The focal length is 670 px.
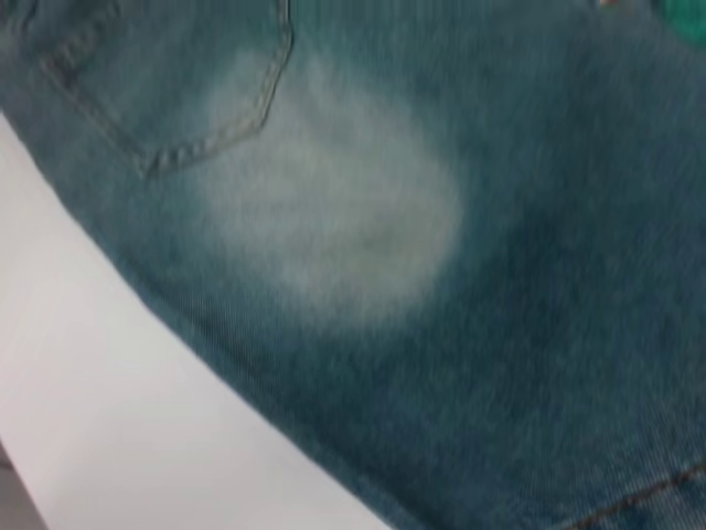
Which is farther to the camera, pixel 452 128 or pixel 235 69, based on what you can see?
pixel 235 69

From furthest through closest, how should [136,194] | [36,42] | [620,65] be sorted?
[36,42] → [136,194] → [620,65]

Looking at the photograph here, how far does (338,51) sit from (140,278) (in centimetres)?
14.4

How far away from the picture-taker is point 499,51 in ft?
0.93

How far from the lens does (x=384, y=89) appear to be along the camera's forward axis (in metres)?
0.31

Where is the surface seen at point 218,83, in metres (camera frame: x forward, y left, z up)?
(0.346, 0.073, 0.095)

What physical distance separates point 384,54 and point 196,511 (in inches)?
8.37

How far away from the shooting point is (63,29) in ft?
1.33

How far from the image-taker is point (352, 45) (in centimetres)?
31.7

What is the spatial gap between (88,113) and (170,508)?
0.22 metres

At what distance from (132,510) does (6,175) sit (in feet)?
0.72

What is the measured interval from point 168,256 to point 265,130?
3.02 inches

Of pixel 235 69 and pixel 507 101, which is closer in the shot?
pixel 507 101

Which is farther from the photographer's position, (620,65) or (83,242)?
(83,242)

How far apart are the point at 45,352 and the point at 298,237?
14.3cm

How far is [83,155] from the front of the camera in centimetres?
36.8

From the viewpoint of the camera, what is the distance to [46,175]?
14.74 inches

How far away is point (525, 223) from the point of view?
10.27 inches

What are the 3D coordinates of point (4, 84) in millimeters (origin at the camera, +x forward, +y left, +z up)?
(413, 218, 112)

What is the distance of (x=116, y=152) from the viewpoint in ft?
1.18

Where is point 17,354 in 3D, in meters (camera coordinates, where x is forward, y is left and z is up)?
(0.339, 0.173, -0.044)

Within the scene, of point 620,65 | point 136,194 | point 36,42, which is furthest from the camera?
point 36,42

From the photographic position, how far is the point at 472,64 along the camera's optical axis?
0.29 meters
